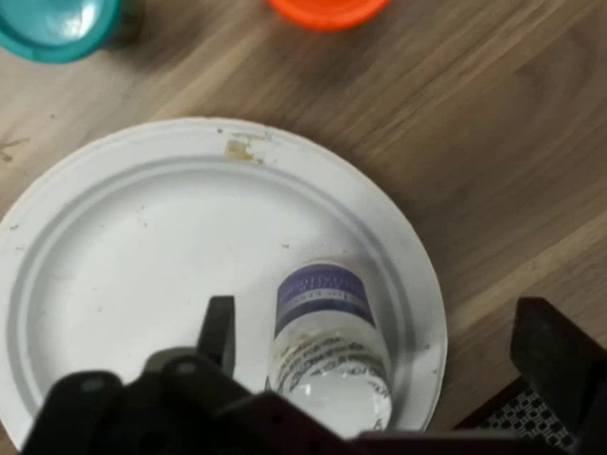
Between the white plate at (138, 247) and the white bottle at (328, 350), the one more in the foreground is the white bottle.
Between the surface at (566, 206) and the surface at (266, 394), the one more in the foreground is the surface at (266, 394).
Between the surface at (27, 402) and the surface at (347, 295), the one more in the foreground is the surface at (347, 295).
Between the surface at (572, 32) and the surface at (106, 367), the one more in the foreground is the surface at (572, 32).
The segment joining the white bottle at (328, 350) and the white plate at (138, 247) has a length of 113 millimeters.
